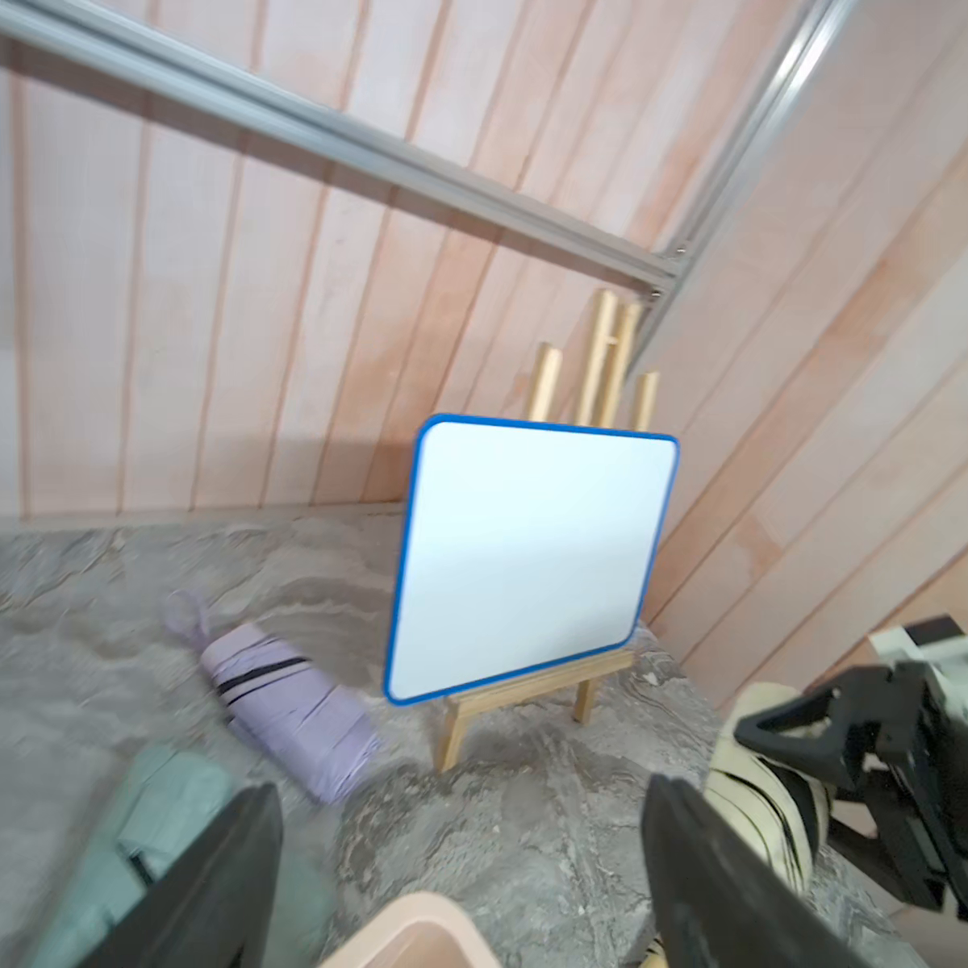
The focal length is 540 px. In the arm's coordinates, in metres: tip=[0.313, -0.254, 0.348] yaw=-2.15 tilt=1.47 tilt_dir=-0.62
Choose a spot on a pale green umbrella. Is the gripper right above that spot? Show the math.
Pale green umbrella: pixel (156, 805)
Spot straight below the gripper: below the picture
Gap right in the picture ≈ -0.088 m
Gap up in the picture ≈ 0.134 m
Picture right, in the arm's axes = (cos(yaw), sin(yaw)) = (cos(-2.15), sin(-2.15)) = (-0.547, -0.837)
Picture up, in the arm's axes = (-sin(yaw), cos(yaw)) = (0.837, -0.547)
Move = gap right × picture right + gap up × picture up = -0.088 × (-0.547, -0.837) + 0.134 × (0.837, -0.547) = (0.160, 0.000) m
Goal = tip + move = (0.313, -0.254) + (0.160, 0.000) = (0.473, -0.254) m
Length of the move = √(0.160² + 0.000²) = 0.160 m
Lined up (within 0.02 m)? 0.160 ≥ 0.02, so no
